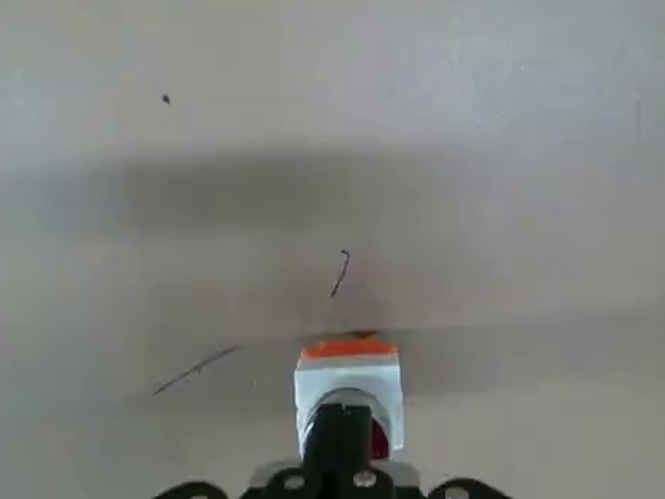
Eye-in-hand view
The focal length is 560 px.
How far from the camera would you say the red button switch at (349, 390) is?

Roughly 20 centimetres.

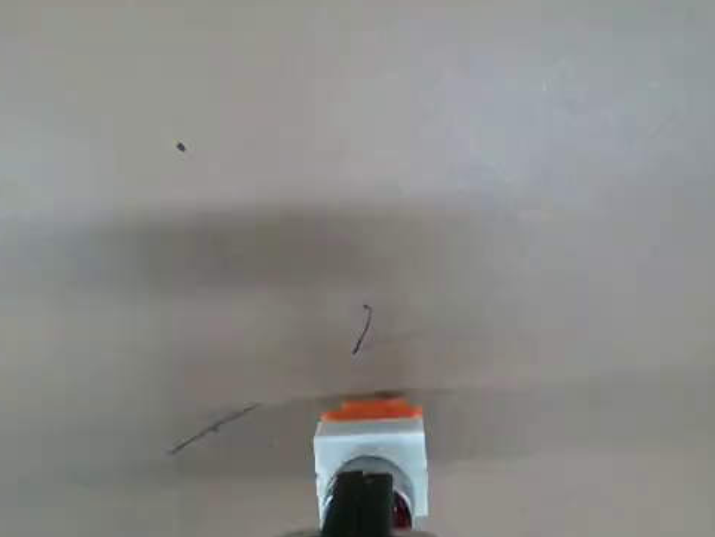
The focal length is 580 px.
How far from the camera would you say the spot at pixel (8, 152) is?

Roughly 23 centimetres.

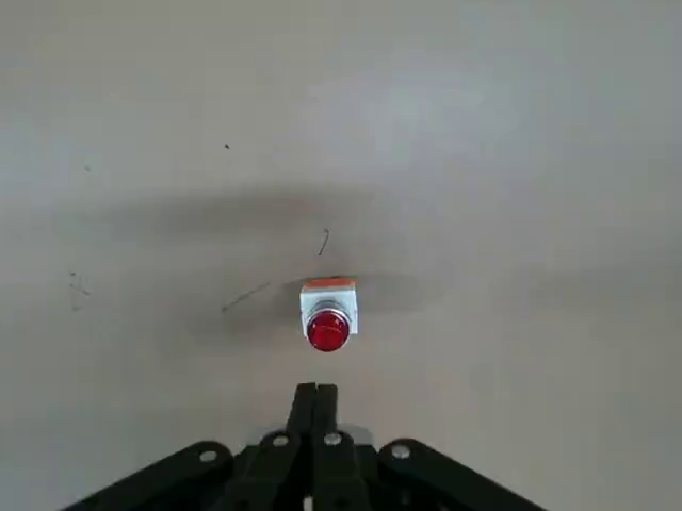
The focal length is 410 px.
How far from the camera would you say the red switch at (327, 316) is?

Roughly 24 centimetres.

